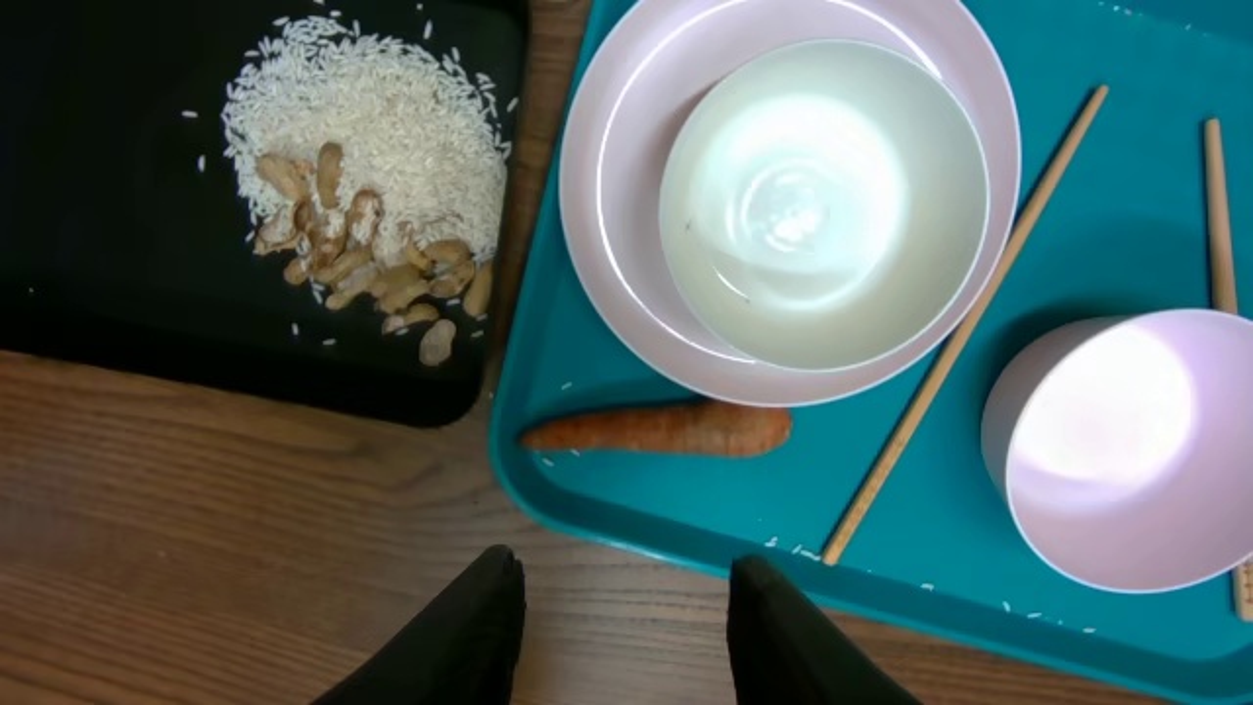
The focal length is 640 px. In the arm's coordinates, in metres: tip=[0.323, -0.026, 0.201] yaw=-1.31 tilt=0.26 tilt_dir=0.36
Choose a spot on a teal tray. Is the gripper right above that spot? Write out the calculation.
Teal tray: pixel (1111, 261)
Where the gripper would land: (638, 348)
Error right in the picture: about 0.209 m
Error up in the picture: about 0.040 m
Picture right, in the arm's axes = (cos(yaw), sin(yaw)) = (cos(-1.31), sin(-1.31)) = (0.258, -0.966)
Picture up, in the arm's axes = (-sin(yaw), cos(yaw)) = (0.966, 0.258)
Move = error right * picture right + error up * picture up = 0.209 * (0.258, -0.966) + 0.040 * (0.966, 0.258) = (0.093, -0.192) m
Target = tip + move = (0.323, -0.026) + (0.093, -0.192) = (0.416, -0.218) m
Distance to move = sqrt(0.093^2 + (-0.192)^2) = 0.213 m
Lined up (within 0.02 m)? 0.213 >= 0.02, so no
